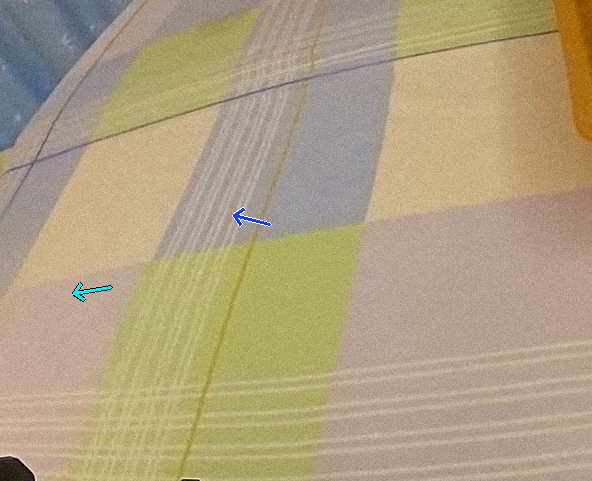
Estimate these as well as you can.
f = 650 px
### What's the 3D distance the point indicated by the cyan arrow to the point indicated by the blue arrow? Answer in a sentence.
A straight line from the point indicated by the cyan arrow to the point indicated by the blue arrow would be 12.7 centimeters long.

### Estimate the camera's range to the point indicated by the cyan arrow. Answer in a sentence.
The range from the camera to the point indicated by the cyan arrow is 44.6 centimeters.

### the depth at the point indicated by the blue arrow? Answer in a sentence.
The distance between the lens and the point indicated by the blue arrow is 42.8 centimeters.

